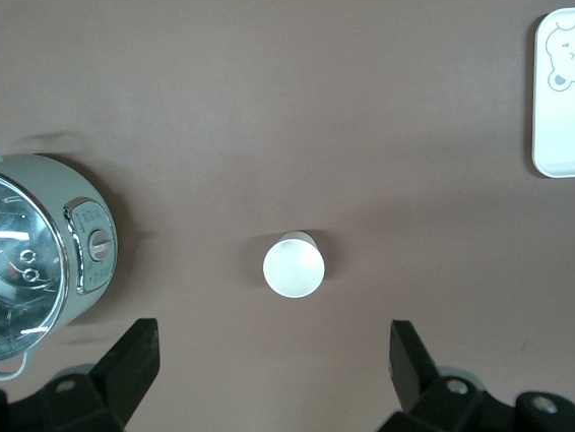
**What's the distance between the gripper's fingertips and the white cup at [294, 264] in inches? No need to be exact. Don't use digits.**
Thirteen inches

